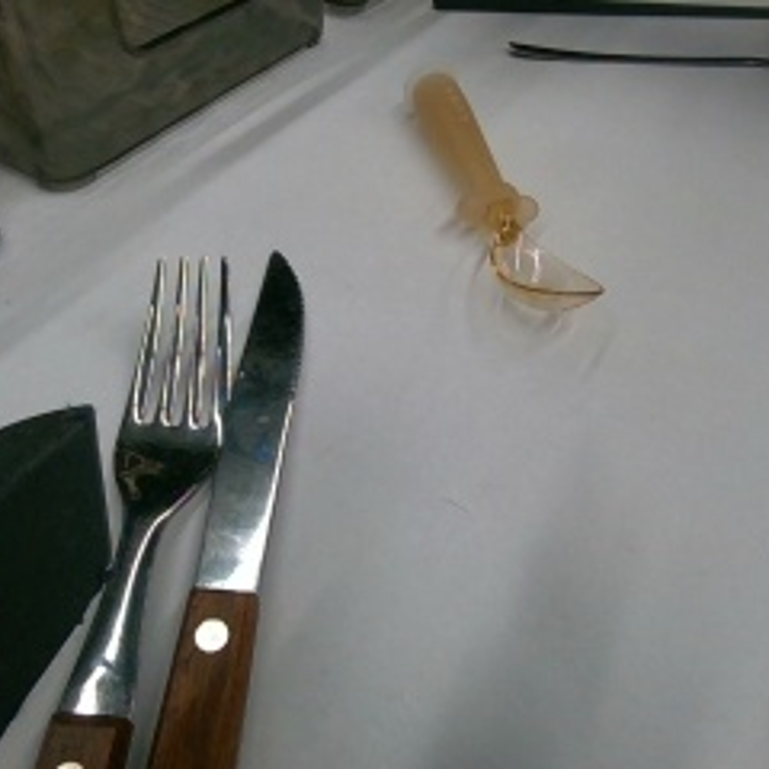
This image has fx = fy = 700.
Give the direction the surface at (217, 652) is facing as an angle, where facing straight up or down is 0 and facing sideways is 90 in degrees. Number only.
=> 5
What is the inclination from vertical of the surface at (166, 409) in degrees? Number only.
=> 84
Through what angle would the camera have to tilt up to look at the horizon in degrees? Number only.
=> 50
